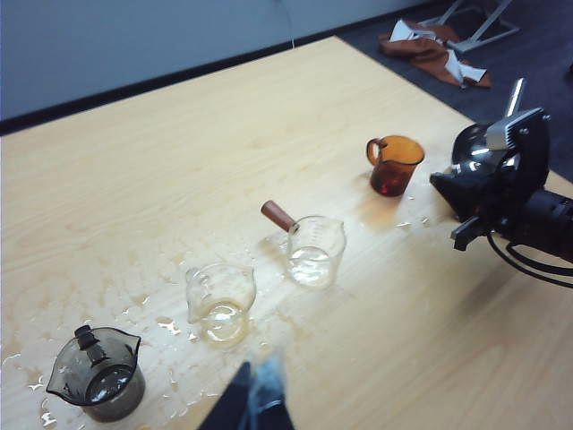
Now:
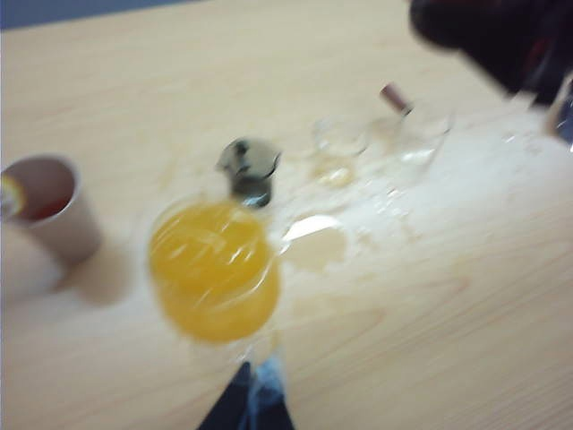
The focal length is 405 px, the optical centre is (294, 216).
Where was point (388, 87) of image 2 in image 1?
[266, 205]
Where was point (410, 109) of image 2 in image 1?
[298, 227]
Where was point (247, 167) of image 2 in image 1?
[103, 358]
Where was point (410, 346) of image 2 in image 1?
out of view
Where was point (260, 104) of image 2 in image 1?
[116, 253]
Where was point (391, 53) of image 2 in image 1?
[265, 156]
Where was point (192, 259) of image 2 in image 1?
out of view
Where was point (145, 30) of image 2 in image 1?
out of view
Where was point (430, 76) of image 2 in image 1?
[311, 175]
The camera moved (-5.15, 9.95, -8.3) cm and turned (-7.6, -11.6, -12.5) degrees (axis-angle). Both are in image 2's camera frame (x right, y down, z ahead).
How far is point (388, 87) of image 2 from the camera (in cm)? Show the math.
Match in image 1: (266, 205)
Lens distortion: small
Without the rotation = (266, 205) rotated by (7.6, 11.6, 12.5) degrees = (357, 154)
Disparity in y = 154 − 87 = 67 px
Pixels from centre = 154 − 216 = -62 px
Depth = (focal length × move down − pixels from centre × move ahead) ÷ disparity = (405 × 9.95 − (-62) × (-8.3)) ÷ 67 = (4029.75 − 514.6) ÷ 67 = 3515.15 ÷ 67 = 52.5 cm
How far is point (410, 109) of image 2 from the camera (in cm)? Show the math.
Match in image 1: (298, 227)
Lens distortion: small
Without the rotation = (298, 227) rotated by (7.6, 11.6, 12.5) degrees = (384, 183)
Disparity in y = 183 − 109 = 74 px
Pixels from centre = 183 − 216 = -33 px
Depth = (focal length × move down − pixels from centre × move ahead) ÷ disparity = (405 × 9.95 − (-33) × (-8.3)) ÷ 74 = (4029.75 − 273.9) ÷ 74 = 3755.85 ÷ 74 = 50.8 cm
